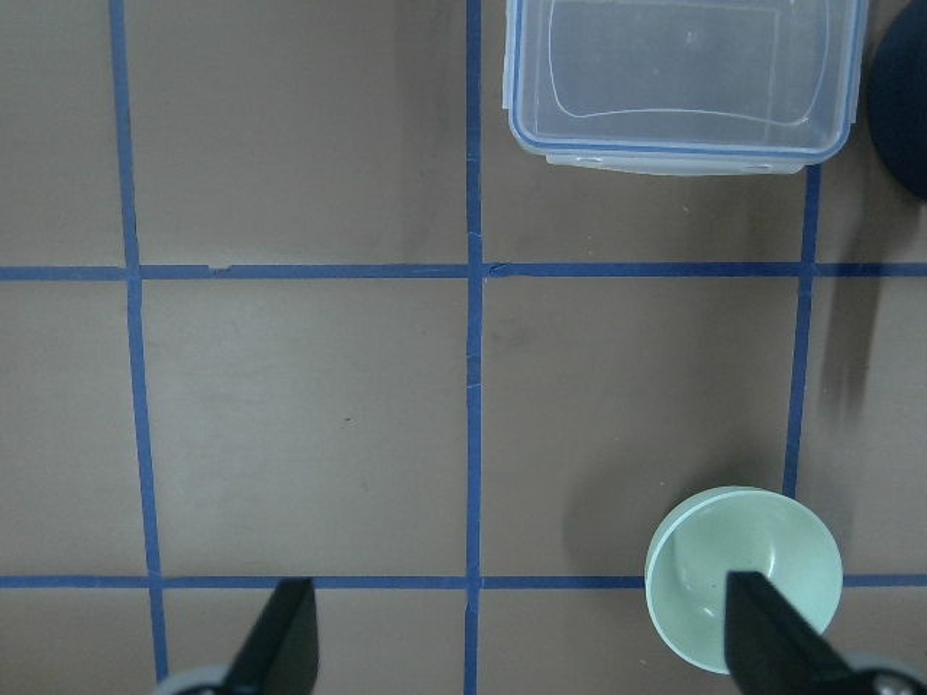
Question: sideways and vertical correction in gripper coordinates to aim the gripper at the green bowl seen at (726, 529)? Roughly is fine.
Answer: Right: 7 in / down: 4 in

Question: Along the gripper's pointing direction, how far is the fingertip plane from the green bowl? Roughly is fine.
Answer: 13 in

